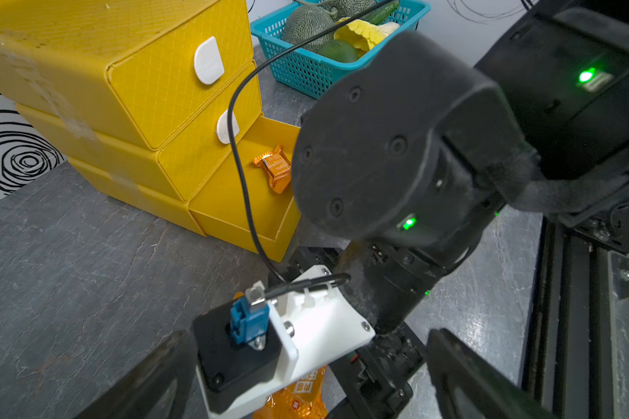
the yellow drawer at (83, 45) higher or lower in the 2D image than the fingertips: higher
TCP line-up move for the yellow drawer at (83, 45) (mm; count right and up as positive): -179, 101
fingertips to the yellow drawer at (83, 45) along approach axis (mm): 164
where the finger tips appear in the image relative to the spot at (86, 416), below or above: above
